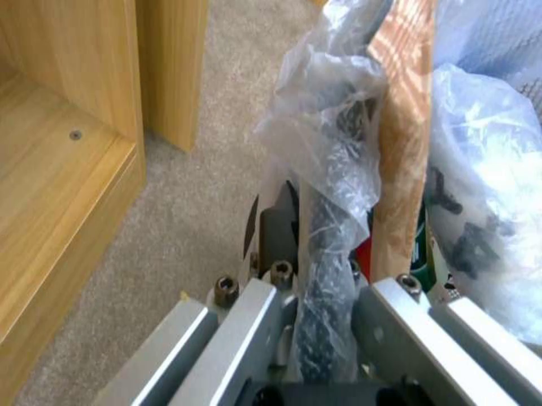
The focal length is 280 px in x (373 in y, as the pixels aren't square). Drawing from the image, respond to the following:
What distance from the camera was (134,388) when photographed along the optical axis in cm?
6.3

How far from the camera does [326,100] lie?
0.353ft

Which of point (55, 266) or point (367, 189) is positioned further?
point (55, 266)

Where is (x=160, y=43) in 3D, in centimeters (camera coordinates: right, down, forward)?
(-16.1, -18.0, 40.5)

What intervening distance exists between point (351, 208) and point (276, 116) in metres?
0.047

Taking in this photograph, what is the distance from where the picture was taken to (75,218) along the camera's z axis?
13.16 inches

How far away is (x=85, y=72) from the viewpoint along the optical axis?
353 mm

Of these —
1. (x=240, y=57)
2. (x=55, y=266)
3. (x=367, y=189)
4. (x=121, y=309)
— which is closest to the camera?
(x=367, y=189)

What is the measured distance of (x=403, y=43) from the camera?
0.100 metres

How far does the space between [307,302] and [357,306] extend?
0.018 metres

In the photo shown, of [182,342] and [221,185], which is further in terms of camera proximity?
[221,185]

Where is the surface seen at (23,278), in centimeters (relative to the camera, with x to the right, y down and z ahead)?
(-26.4, 5.9, 29.3)

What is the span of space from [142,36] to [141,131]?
0.105 metres

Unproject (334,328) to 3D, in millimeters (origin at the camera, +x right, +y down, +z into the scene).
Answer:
(23, 33, 98)

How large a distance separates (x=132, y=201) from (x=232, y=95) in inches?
12.31

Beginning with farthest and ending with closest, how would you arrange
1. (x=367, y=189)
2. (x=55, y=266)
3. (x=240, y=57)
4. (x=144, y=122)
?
(x=240, y=57), (x=144, y=122), (x=55, y=266), (x=367, y=189)

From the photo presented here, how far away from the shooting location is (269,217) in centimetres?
12.3

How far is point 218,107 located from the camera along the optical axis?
2.039ft

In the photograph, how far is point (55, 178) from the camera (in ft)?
1.133

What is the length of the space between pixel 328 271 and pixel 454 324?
39 millimetres

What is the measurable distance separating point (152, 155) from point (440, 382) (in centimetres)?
52.4

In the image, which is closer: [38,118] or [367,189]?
[367,189]

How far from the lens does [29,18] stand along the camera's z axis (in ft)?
1.088
